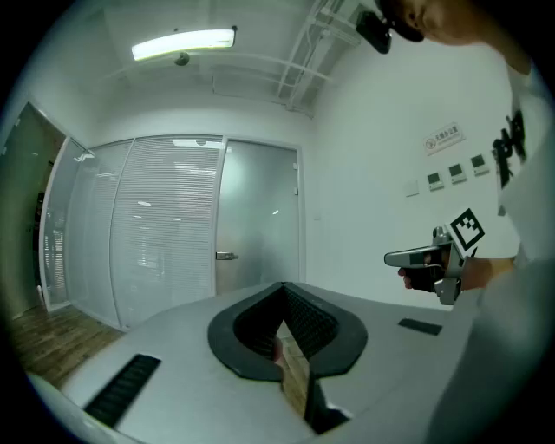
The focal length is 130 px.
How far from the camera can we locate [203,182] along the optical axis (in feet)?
3.72

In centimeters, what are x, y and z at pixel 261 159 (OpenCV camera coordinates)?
(-18.5, -67.7, 137.0)

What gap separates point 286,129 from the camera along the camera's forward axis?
4.899ft

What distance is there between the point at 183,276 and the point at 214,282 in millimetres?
298

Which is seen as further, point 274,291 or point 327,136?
point 327,136

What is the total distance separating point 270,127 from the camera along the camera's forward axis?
4.683 feet

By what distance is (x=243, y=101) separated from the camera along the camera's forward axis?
1.37 m

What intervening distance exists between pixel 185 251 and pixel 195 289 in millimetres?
358

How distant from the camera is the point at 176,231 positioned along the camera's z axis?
3.337 ft

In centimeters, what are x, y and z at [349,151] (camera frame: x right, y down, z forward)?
(67.3, -66.1, 107.0)

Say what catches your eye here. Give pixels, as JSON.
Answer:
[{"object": "ceiling tube light", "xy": [184, 43]}]

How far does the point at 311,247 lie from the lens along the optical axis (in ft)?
4.45

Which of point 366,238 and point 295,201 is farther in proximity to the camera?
point 295,201

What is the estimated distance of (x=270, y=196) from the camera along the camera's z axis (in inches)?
52.99

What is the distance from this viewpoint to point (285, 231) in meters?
1.35

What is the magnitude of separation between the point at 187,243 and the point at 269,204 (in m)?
0.87

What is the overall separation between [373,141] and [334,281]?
1.28 metres

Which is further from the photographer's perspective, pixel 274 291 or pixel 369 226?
pixel 369 226
